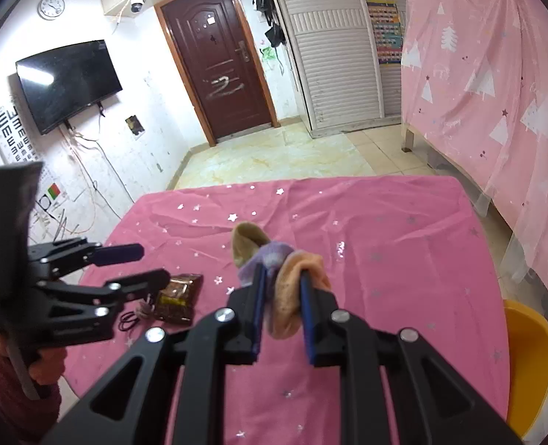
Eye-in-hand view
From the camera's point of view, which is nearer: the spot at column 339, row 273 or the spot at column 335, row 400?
Pretty sure it's the spot at column 335, row 400.
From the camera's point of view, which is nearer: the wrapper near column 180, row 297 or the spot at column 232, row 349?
Pretty sure it's the spot at column 232, row 349.
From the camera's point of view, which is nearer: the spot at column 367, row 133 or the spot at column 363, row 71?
Pretty sure it's the spot at column 363, row 71.
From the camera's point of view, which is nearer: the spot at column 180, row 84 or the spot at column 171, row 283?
Pretty sure it's the spot at column 171, row 283.
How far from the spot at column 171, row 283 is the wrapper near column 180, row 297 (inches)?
About 1 inch apart.
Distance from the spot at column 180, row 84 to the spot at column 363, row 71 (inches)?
It comes to 79 inches.
